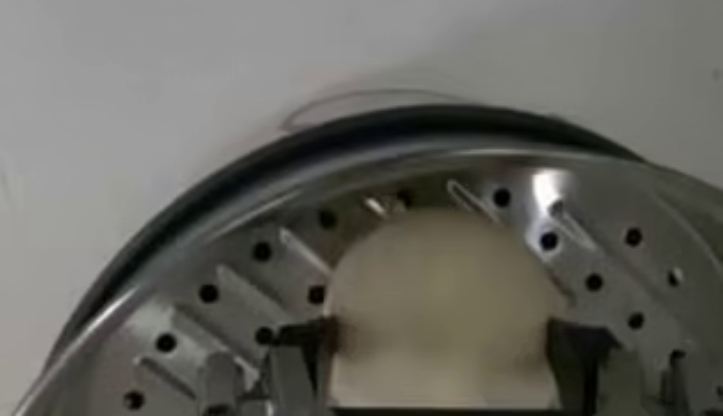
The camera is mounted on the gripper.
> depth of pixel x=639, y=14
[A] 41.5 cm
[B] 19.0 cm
A
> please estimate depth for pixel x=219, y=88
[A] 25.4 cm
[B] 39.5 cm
B
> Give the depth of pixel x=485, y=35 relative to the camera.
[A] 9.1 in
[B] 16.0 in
B
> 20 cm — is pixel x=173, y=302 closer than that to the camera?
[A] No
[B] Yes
A
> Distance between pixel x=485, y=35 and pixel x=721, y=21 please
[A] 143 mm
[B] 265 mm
A
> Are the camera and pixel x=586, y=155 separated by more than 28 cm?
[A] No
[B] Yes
A
